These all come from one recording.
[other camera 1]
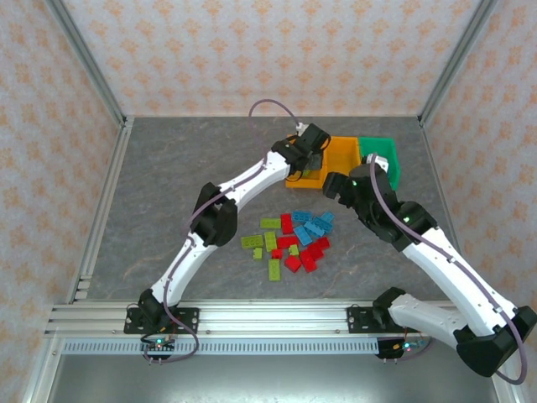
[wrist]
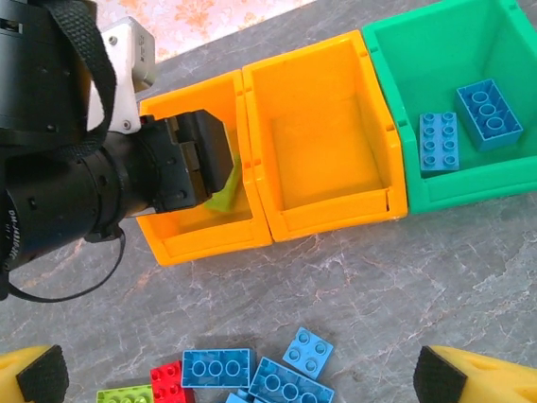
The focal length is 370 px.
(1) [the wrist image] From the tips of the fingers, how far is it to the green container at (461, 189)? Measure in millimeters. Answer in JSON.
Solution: {"estimate_mm": 284}
